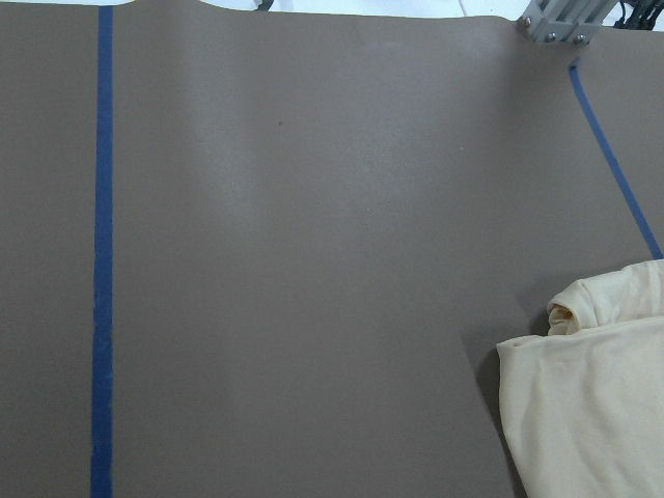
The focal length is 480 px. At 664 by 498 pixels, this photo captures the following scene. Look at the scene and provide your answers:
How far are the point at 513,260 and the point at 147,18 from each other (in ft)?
1.076

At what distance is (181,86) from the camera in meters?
0.348

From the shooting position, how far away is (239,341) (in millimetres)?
280

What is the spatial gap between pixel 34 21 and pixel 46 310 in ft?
0.728

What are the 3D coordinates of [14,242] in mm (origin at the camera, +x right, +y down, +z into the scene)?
(-184, -6, 278)

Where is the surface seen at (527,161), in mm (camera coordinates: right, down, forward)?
(156, -73, 387)

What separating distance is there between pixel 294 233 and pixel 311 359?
0.272 feet

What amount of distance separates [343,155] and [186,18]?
0.549ft

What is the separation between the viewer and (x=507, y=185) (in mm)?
372

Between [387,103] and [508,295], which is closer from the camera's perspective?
[508,295]

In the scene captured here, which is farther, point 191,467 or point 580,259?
point 580,259

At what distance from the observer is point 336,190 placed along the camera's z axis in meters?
0.338

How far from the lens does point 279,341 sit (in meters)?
0.285

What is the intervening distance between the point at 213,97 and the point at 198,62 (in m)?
0.033

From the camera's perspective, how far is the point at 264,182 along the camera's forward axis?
0.329 metres

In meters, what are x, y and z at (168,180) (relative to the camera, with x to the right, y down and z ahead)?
(-0.107, -0.047, 0.315)

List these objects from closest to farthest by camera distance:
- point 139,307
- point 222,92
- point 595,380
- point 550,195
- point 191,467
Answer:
point 191,467
point 139,307
point 595,380
point 222,92
point 550,195

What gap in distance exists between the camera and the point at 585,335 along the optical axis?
0.310 metres

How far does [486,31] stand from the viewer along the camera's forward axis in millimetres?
443

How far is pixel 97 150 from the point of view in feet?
1.026

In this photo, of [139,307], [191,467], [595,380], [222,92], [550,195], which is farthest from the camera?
[550,195]

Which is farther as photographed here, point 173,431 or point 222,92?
point 222,92

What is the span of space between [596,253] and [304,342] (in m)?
0.234
